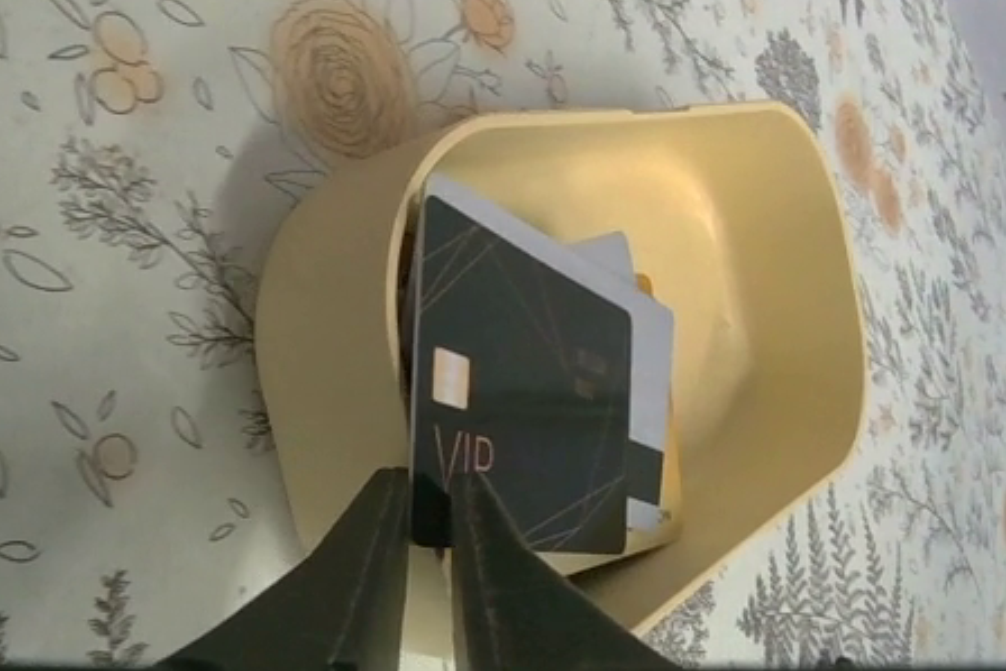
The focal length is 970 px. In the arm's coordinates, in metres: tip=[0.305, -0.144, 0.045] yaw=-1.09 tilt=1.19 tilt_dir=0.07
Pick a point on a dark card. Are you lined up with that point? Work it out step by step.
Dark card: at (522, 339)
Where the gripper would land if it went straight down: (425, 493)
Offset right in the picture ≈ 0.026 m
Offset up in the picture ≈ 0.029 m
Picture right, in the arm's axes = (cos(yaw), sin(yaw)) = (cos(-1.09), sin(-1.09)) = (0.462, -0.887)
Picture up, in the arm's axes = (-sin(yaw), cos(yaw)) = (0.887, 0.462)
Move = offset right × picture right + offset up × picture up = 0.026 × (0.462, -0.887) + 0.029 × (0.887, 0.462) = (0.038, -0.010) m
Target = tip + move = (0.305, -0.144) + (0.038, -0.010) = (0.343, -0.154) m
Distance to move = √(0.038² + (-0.010)²) = 0.039 m
Lined up (within 0.02 m)? 0.039 ≥ 0.02, so no
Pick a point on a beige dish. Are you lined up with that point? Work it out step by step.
Beige dish: at (701, 180)
Where the gripper would land if it went straight down: (425, 493)
Offset right in the picture ≈ 0.135 m
Offset up in the picture ≈ 0.092 m
Picture right, in the arm's axes = (cos(yaw), sin(yaw)) = (cos(-1.09), sin(-1.09)) = (0.462, -0.887)
Picture up, in the arm's axes = (-sin(yaw), cos(yaw)) = (0.887, 0.462)
Move = offset right × picture right + offset up × picture up = 0.135 × (0.462, -0.887) + 0.092 × (0.887, 0.462) = (0.144, -0.077) m
Target = tip + move = (0.305, -0.144) + (0.144, -0.077) = (0.449, -0.221) m
Distance to move = √(0.144² + (-0.077)²) = 0.163 m
Lined up (within 0.02 m)? 0.163 ≥ 0.02, so no
